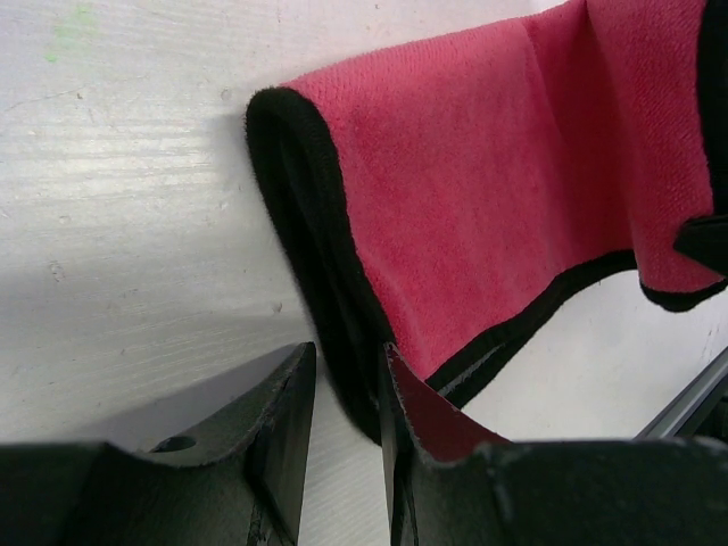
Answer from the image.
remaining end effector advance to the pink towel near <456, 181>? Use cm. 6.5 cm
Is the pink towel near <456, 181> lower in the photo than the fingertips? no
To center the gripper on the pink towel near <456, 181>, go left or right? right
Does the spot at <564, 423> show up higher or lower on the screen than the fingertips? lower
